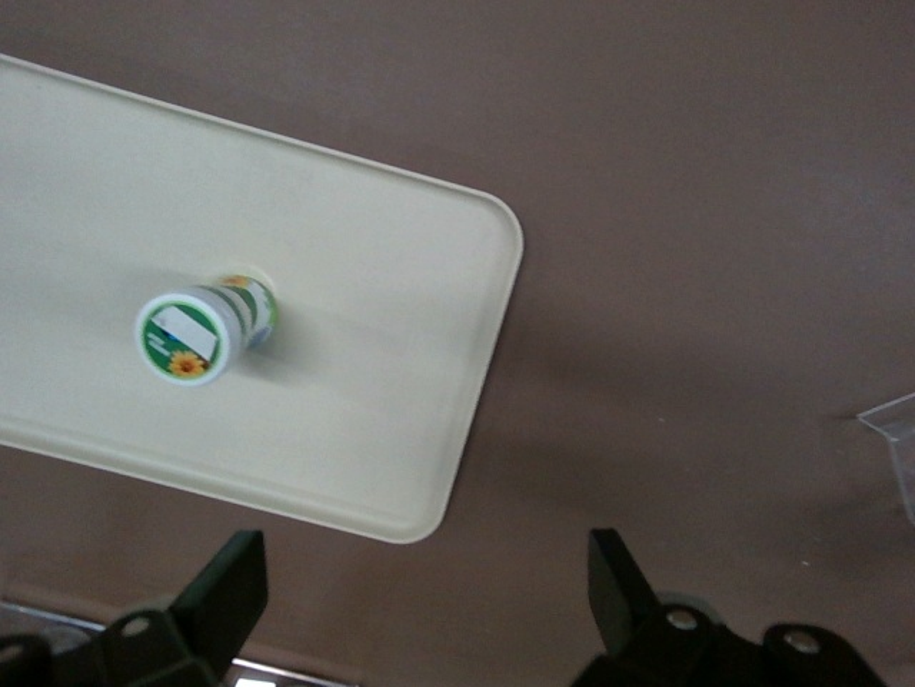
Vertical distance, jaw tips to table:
9.6in
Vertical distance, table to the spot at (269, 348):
0.0in
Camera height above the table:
14.9in
